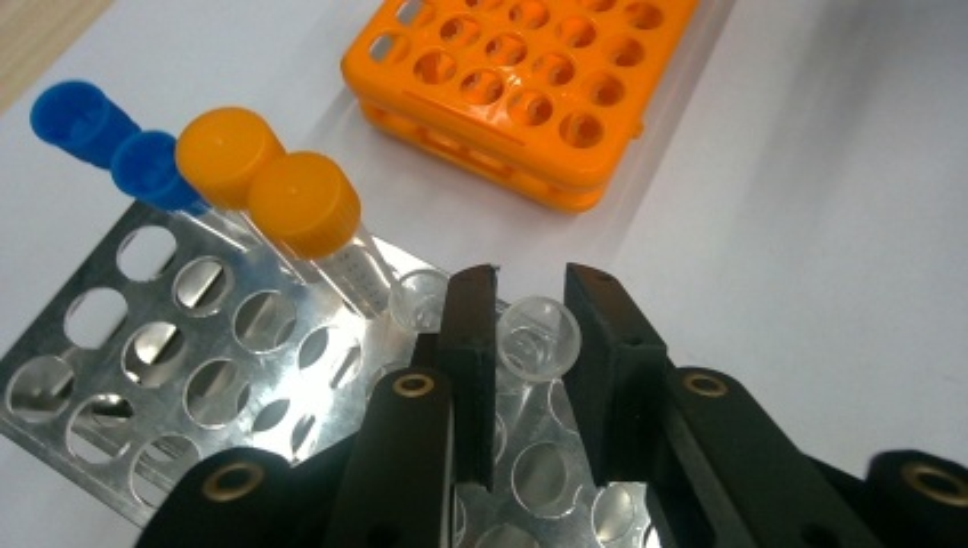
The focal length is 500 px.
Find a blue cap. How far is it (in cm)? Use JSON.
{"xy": [78, 122], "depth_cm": 11.3}
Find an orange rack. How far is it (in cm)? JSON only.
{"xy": [512, 83], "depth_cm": 20.5}
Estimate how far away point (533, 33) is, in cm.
21.3
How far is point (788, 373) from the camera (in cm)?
21.3
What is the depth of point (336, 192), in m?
0.100
